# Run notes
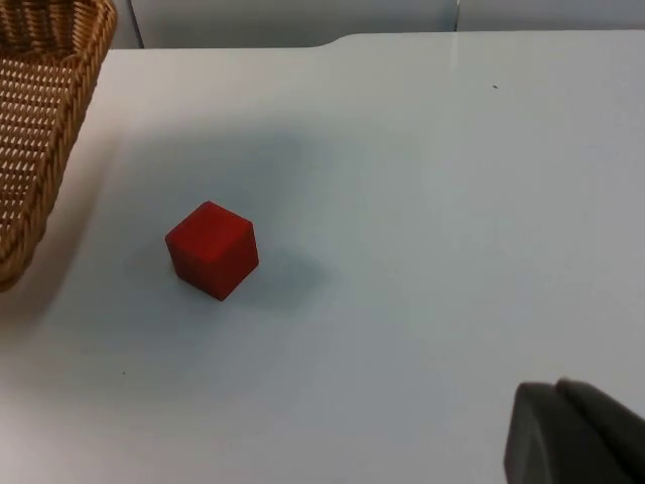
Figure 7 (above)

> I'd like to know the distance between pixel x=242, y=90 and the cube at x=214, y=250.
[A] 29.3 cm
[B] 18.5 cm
[A]
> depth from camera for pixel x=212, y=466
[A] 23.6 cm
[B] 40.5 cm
[B]
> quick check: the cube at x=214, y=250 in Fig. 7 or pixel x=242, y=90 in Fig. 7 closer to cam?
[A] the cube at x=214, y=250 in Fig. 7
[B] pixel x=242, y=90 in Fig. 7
[A]
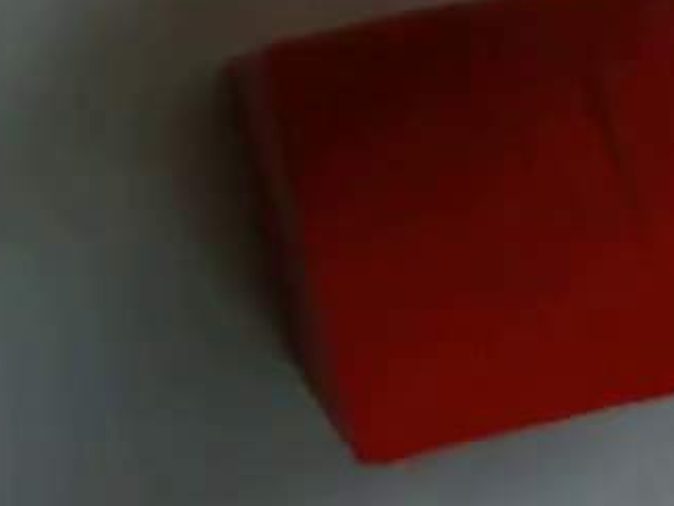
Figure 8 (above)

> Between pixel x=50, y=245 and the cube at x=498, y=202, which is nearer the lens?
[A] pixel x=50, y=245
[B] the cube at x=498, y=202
[B]
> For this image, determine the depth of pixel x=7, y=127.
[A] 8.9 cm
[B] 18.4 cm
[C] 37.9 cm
[B]
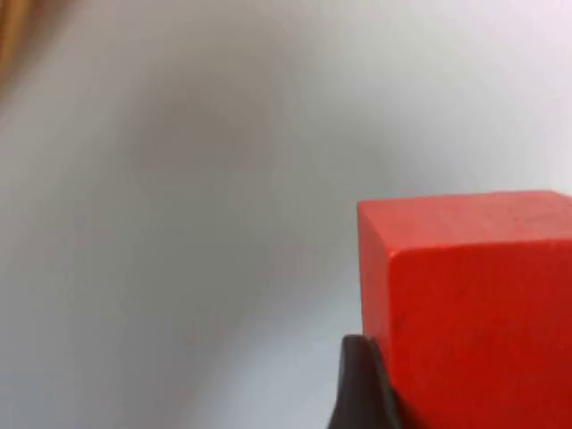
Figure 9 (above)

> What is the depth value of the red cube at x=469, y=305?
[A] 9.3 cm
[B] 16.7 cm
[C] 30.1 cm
[A]
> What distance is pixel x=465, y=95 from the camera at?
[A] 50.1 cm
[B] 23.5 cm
[B]
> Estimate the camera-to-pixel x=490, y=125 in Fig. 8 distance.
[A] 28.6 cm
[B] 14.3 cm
[B]
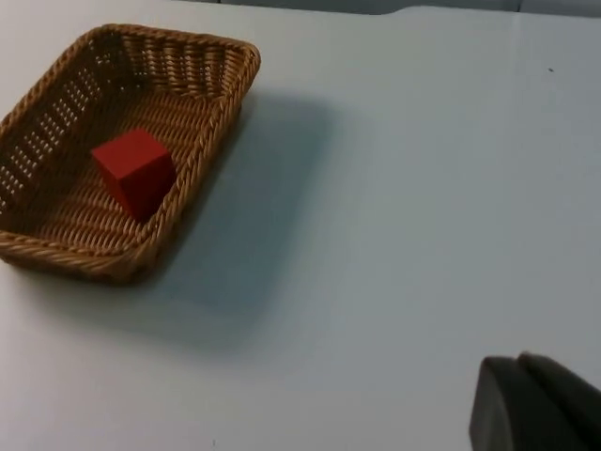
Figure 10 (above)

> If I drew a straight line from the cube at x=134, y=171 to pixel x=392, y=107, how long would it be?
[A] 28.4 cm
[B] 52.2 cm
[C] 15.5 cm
[A]
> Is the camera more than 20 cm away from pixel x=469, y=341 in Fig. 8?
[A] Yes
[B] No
[B]
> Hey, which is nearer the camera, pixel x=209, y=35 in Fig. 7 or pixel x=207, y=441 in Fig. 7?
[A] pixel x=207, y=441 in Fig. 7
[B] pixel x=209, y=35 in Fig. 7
[A]
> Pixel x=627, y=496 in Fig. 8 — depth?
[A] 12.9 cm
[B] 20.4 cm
[B]
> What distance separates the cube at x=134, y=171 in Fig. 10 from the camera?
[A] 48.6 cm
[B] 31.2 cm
[A]
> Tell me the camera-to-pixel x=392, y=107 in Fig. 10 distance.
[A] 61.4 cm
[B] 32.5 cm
[A]
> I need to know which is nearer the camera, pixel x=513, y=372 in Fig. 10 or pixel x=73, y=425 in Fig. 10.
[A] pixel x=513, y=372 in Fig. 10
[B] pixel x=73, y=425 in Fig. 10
[A]
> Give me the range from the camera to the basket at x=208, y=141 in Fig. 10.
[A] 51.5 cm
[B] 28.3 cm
[A]
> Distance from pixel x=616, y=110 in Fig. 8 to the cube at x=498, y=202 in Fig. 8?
1.7 cm
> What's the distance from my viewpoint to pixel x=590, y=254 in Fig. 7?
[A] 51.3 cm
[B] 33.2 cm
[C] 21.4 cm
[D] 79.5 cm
[A]
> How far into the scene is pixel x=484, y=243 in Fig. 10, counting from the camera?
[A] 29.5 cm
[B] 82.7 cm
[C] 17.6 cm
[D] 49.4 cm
[D]
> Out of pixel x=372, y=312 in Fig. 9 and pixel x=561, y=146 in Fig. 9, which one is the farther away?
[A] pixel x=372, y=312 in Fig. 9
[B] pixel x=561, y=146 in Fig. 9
[B]
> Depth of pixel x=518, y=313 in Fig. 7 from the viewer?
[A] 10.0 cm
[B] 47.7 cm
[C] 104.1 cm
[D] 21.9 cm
[B]
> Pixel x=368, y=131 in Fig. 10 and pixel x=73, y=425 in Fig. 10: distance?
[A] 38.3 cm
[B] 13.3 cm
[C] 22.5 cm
[A]
